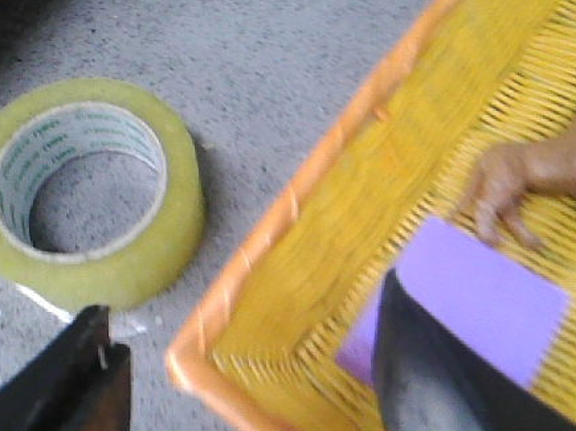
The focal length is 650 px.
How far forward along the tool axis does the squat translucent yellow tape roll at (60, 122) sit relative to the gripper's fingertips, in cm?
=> 21 cm more.
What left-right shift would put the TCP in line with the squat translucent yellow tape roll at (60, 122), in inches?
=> Best guess: 4 in to the left.
